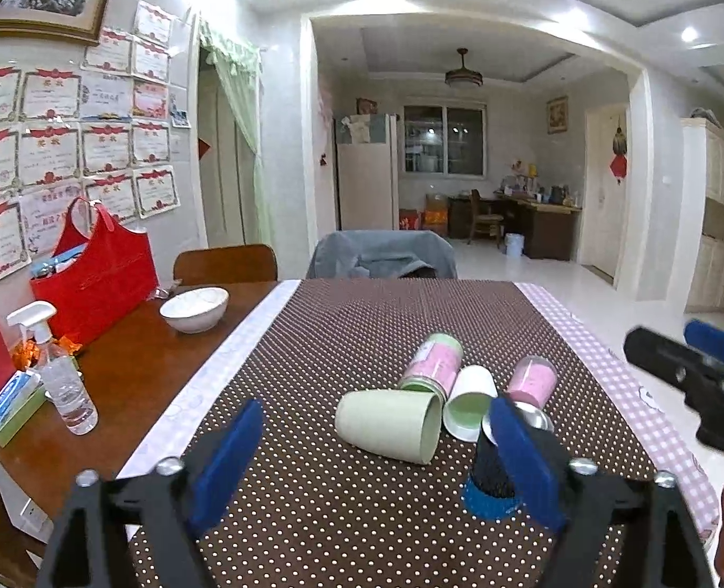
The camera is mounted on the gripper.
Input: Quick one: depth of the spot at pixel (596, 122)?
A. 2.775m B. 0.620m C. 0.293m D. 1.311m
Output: A
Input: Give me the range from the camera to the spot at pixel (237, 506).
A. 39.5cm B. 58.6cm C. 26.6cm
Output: C
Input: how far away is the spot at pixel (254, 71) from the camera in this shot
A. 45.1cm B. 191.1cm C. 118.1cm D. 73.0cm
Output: B
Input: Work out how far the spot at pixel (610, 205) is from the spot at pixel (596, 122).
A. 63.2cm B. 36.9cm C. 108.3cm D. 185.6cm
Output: C
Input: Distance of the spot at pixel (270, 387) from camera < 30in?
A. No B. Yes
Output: B
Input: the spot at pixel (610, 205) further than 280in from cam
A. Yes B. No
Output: B
